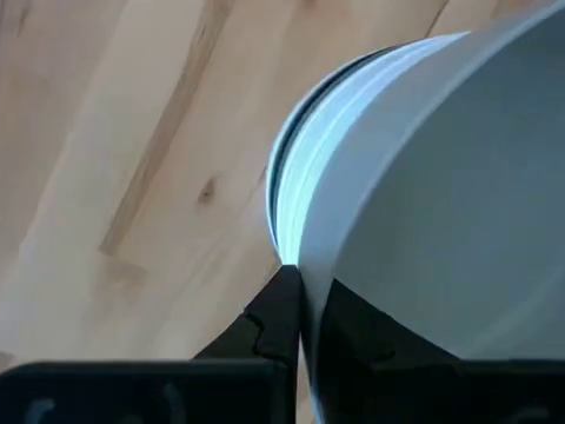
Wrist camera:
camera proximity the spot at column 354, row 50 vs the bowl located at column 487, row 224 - the bowl located at column 487, row 224
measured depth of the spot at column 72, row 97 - 225 millimeters
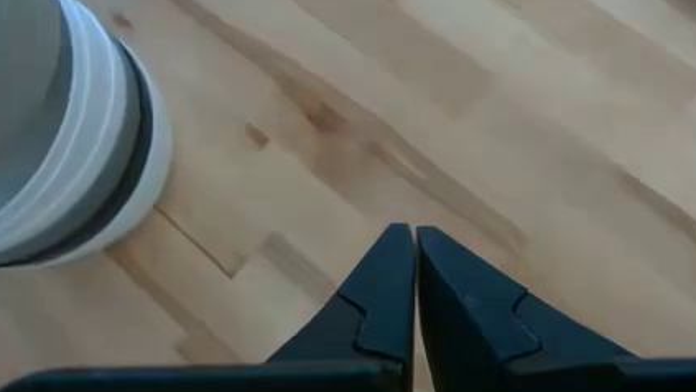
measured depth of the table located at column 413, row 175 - 360 millimeters
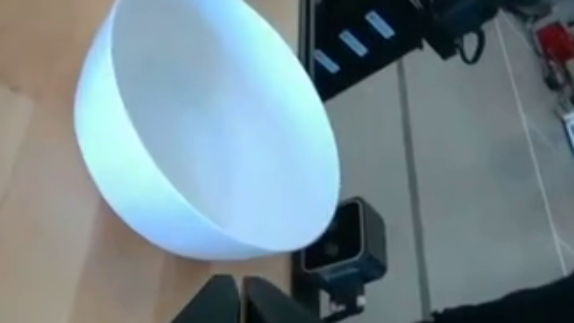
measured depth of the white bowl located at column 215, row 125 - 361 millimeters
